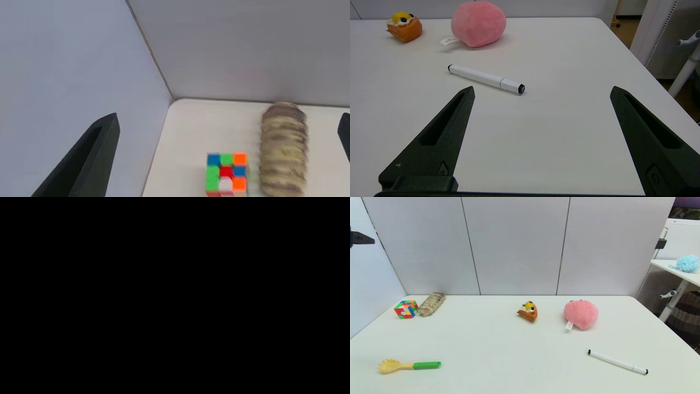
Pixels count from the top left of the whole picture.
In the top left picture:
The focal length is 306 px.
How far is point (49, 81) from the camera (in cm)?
30.1
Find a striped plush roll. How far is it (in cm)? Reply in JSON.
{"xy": [283, 152], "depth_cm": 43.2}
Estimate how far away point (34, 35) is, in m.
0.282
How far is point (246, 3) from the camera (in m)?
0.371
